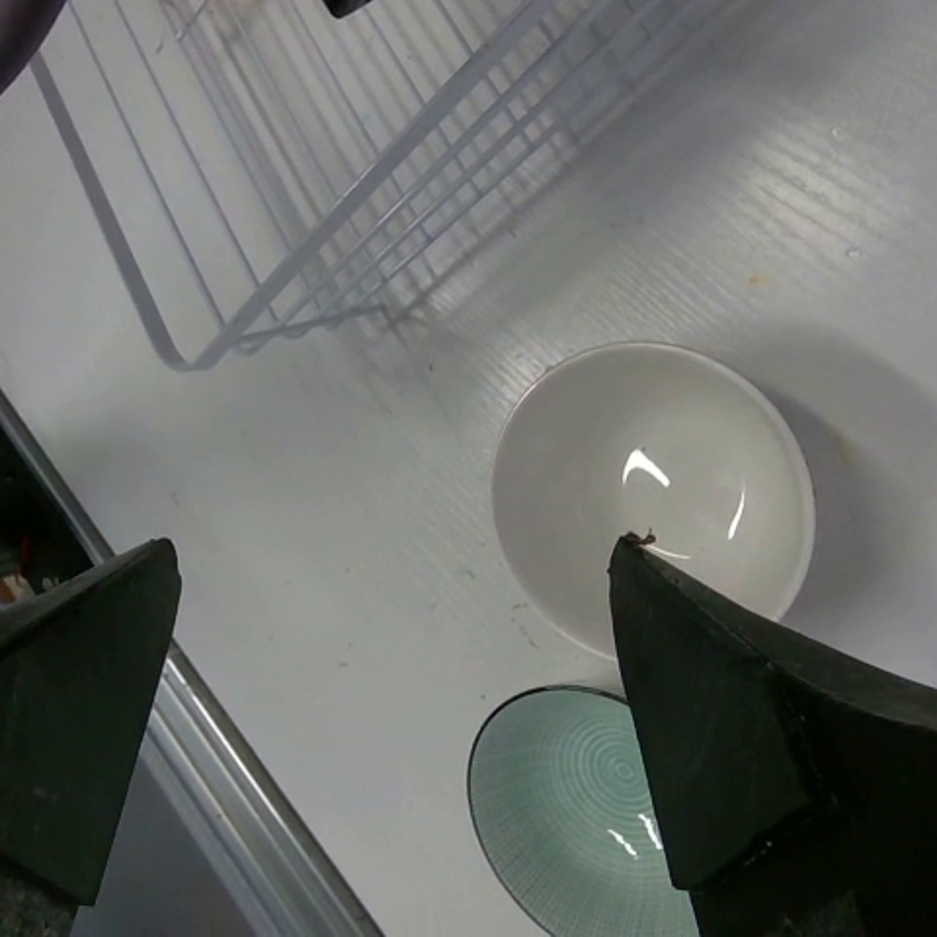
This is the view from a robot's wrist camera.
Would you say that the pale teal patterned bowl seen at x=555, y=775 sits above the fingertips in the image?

No

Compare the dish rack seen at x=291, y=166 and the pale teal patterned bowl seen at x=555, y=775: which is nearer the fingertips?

The pale teal patterned bowl

